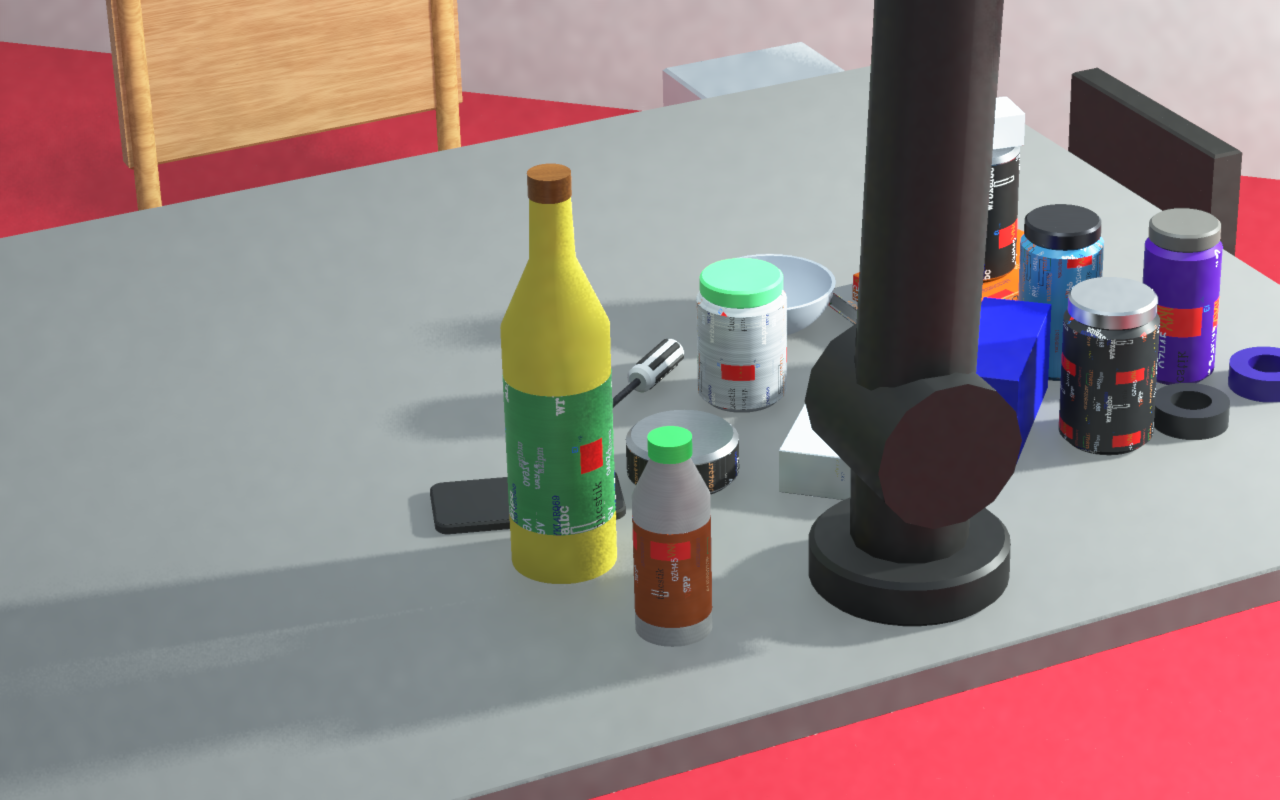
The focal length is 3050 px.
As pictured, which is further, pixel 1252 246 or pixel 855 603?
pixel 1252 246

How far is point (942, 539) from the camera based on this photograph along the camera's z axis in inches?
83.09

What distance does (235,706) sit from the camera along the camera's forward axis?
2.037 meters

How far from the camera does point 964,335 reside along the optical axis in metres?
2.048

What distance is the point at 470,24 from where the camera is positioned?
516.2 centimetres

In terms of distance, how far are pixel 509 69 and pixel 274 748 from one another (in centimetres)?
328.1

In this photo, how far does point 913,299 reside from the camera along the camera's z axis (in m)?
2.024

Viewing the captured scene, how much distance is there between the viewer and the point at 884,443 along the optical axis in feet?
6.677

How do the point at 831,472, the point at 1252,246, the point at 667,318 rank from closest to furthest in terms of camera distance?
the point at 831,472 → the point at 667,318 → the point at 1252,246

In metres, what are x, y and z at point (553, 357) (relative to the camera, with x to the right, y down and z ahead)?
(-0.059, -0.029, 2.086)

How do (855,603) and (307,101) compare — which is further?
(307,101)

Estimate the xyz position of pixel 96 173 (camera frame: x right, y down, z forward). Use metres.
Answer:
(-0.879, -0.367, 4.941)

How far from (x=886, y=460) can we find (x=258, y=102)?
170.4 centimetres

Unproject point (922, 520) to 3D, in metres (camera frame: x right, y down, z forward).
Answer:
(0.192, 0.082, 2.074)

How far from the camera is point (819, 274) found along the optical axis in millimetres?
2541

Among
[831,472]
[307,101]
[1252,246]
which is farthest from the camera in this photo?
[1252,246]

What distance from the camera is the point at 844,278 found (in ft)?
8.566

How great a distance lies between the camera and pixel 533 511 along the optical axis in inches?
84.51

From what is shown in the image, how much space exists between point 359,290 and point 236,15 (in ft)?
3.290

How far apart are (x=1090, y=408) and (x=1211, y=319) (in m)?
0.161

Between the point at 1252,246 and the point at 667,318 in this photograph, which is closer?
the point at 667,318

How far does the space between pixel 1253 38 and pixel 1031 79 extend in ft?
1.183

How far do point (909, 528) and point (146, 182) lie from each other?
1668 mm
